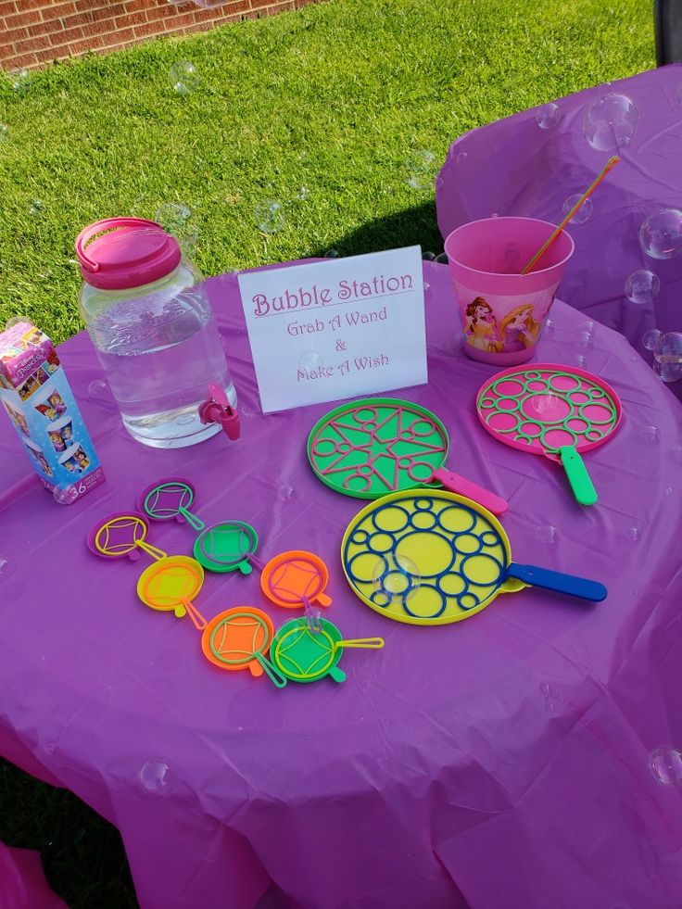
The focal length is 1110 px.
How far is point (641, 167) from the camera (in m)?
2.50
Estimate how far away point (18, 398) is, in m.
1.47
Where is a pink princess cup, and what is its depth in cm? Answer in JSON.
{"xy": [504, 286], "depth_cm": 166.3}
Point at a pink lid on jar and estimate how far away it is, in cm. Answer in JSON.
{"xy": [125, 253], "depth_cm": 153.0}
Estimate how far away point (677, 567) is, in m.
1.48
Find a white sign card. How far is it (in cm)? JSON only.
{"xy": [335, 328], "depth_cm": 169.9}
